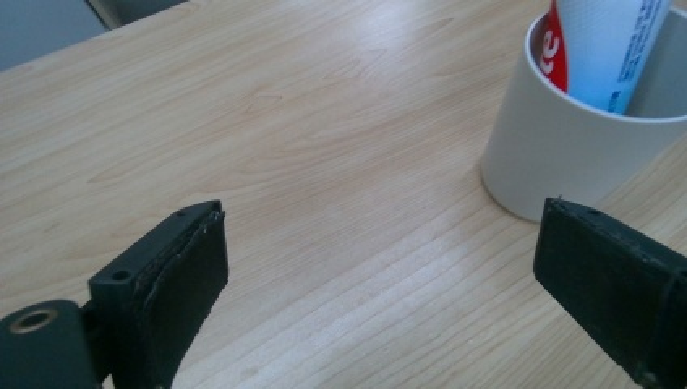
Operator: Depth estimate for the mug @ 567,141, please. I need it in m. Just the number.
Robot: 0.147
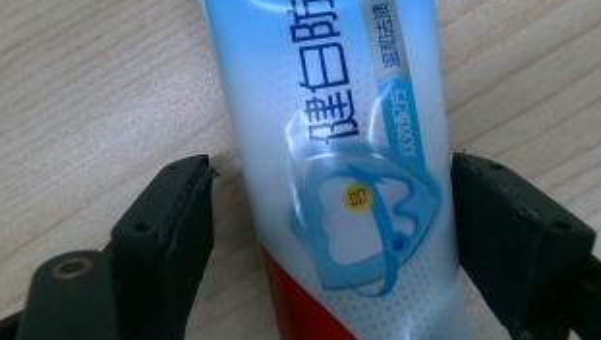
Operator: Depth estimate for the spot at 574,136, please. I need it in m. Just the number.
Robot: 0.107
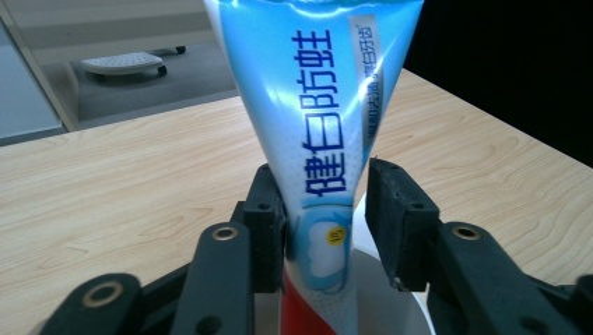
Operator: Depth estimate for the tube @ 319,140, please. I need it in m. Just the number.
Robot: 0.078
